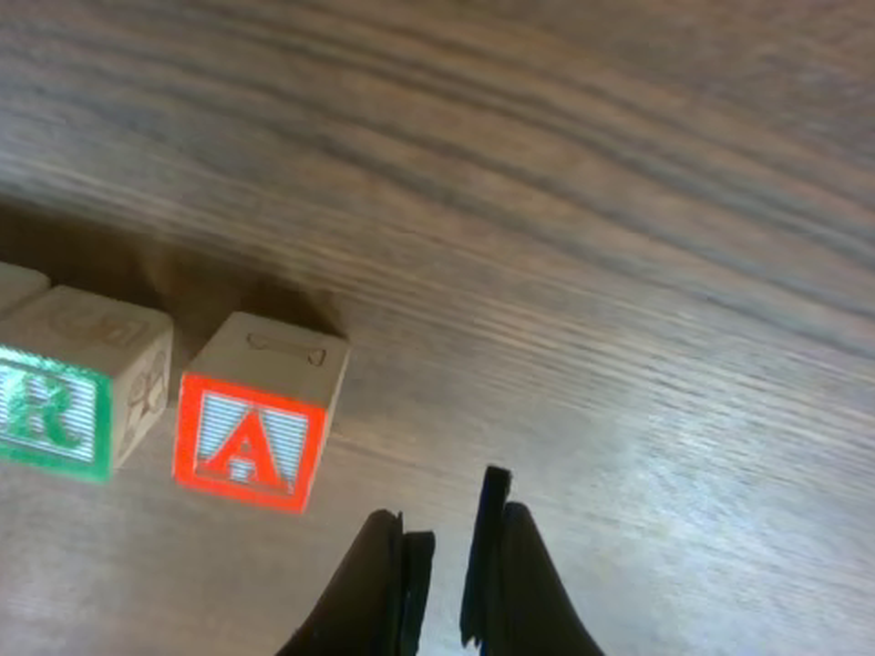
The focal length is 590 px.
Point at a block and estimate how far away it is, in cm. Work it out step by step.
Location: (263, 376)
Edge pixels: (231, 496), (277, 322)
Apparent size = sqrt((277 - 231)^2 + (496 - 322)^2) = 180 px
Real size: about 4.1 cm
Distance from the camera = focal length * real size / apparent size = 590 * 4.1 / 180 = 13.4 cm
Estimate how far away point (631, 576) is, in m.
0.175
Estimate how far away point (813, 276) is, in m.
0.132
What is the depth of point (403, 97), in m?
0.120
